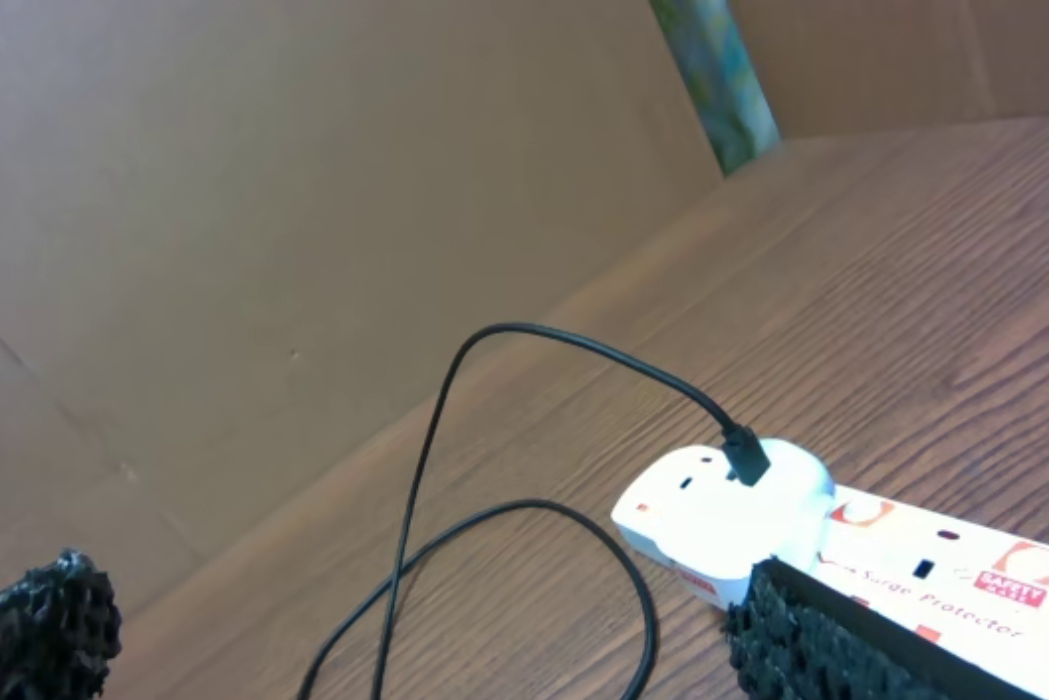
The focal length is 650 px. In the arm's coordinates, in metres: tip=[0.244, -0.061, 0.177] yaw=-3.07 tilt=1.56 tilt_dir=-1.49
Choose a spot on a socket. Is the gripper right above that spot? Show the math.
Socket: at (966, 591)
Going straight down, the gripper lands: below the image
Error right in the image: about 0.101 m
Error up in the image: about 0.088 m
Image right, in the arm's axes = (cos(yaw), sin(yaw)) = (cos(-3.07), sin(-3.07)) = (-0.997, -0.072)
Image up, in the arm's axes = (-sin(yaw), cos(yaw)) = (0.072, -0.997)
Move = error right * image right + error up * image up = 0.101 * (-0.997, -0.072) + 0.088 * (0.072, -0.997) = (-0.094, -0.095) m
Target = tip + move = (0.244, -0.061) + (-0.094, -0.095) = (0.150, -0.156) m
Distance to move = sqrt((-0.094)^2 + (-0.095)^2) = 0.134 m
Lined up (within 0.02 m)? 0.134 >= 0.02, so no
